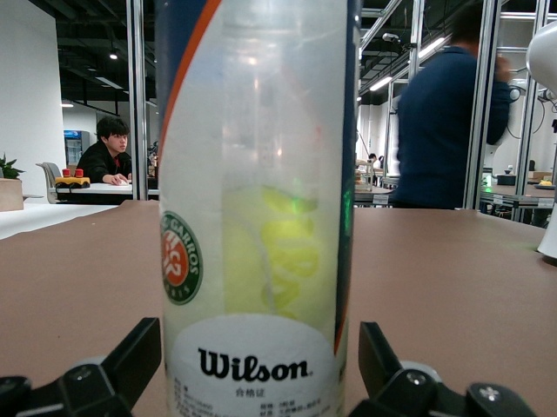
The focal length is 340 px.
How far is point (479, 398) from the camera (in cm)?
9.5
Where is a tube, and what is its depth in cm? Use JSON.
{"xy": [257, 174], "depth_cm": 9.6}
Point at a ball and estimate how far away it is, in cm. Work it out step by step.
Location: (283, 256)
Edges: (277, 313), (281, 191)
Size in the image = sqrt((281 - 277)^2 + (313 - 191)^2) = 122 px
Actual size ≈ 3.7 cm
Distance = focal length * actual size / size in the image = 340 * 3.7 / 122 = 10.3 cm
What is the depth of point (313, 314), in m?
0.107
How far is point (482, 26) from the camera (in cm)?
109.5
